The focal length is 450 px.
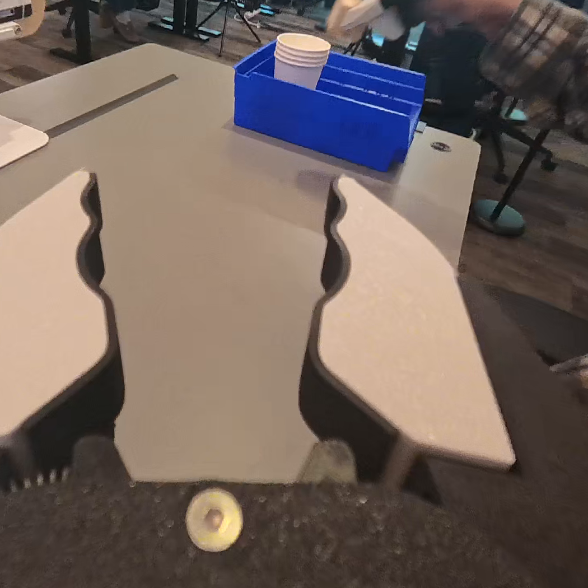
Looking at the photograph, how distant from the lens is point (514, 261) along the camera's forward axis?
1.940m

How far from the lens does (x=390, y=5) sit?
18.59 inches

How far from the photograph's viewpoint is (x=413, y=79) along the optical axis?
78.9 centimetres

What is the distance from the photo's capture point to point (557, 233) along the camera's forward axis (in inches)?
84.64

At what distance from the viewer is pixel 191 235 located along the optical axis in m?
0.515

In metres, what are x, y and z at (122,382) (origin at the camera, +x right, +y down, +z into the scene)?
(-0.029, 0.014, 0.075)

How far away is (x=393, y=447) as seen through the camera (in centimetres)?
7.1

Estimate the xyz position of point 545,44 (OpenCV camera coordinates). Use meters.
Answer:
(0.255, -0.265, 0.477)

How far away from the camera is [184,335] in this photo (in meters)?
0.421

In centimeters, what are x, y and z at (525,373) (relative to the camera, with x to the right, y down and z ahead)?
(3.5, 1.1, 8.1)

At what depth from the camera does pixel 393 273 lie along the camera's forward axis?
0.312 feet

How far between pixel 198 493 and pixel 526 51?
1.879 feet

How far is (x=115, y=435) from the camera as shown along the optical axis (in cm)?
34.6
